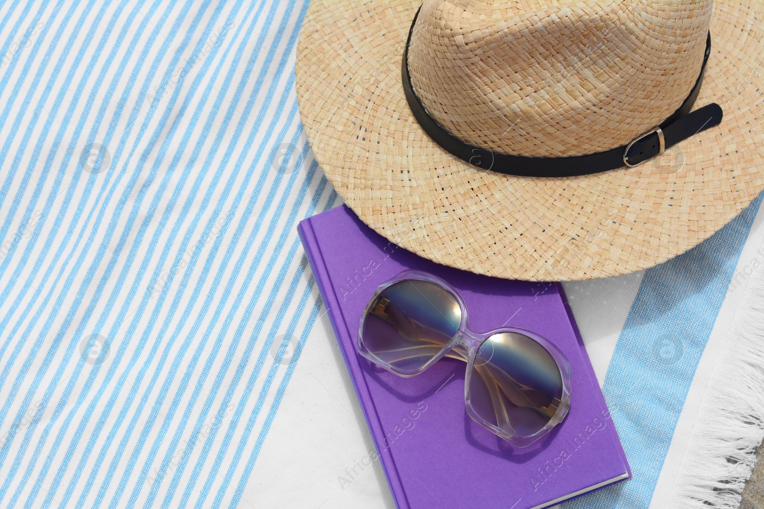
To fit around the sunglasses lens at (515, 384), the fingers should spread 66mm.
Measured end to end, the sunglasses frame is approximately 144mm.
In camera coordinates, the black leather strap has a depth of 439mm.
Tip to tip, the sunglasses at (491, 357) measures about 142mm.
